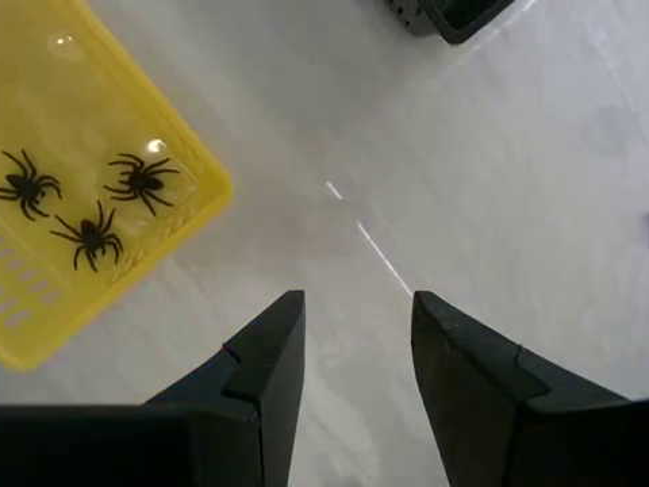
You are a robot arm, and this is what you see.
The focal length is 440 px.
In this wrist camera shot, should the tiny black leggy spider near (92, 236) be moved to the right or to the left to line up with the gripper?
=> right
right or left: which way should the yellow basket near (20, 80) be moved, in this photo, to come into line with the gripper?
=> right
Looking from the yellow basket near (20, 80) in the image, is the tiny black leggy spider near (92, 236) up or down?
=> down
